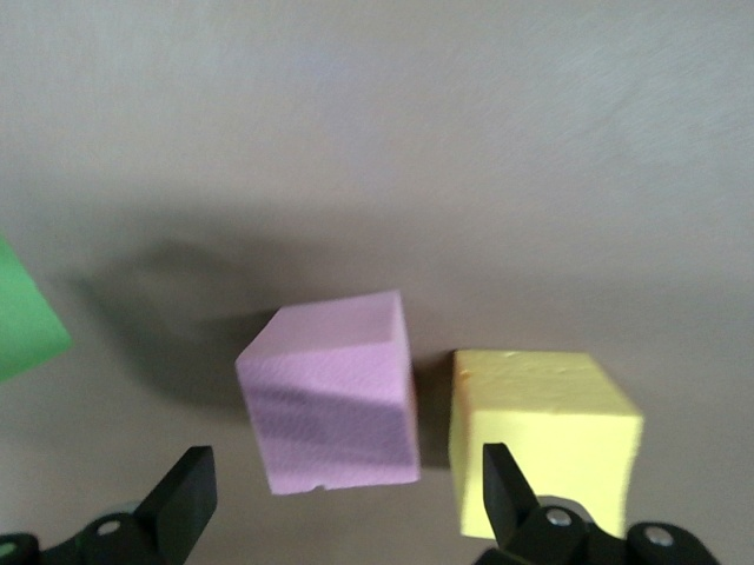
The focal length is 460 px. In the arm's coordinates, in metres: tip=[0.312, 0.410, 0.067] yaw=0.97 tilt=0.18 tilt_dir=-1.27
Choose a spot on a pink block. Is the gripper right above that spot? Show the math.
Pink block: at (332, 394)
Going straight down, the gripper lands at: (349, 450)
Gap right in the picture ≈ -0.006 m
Gap up in the picture ≈ 0.023 m
Picture right, in the arm's axes = (cos(yaw), sin(yaw)) = (cos(0.97), sin(0.97)) = (0.565, 0.825)
Picture up, in the arm's axes = (-sin(yaw), cos(yaw)) = (-0.825, 0.565)
Move = gap right · picture right + gap up · picture up = -0.006 · (0.565, 0.825) + 0.023 · (-0.825, 0.565) = (-0.022, 0.008) m
New position = tip + move = (0.312, 0.410) + (-0.022, 0.008) = (0.290, 0.418) m
Distance to move = √((-0.022)² + 0.008²) = 0.023 m
Lined up (within 0.02 m)? 0.023 ≥ 0.02, so no
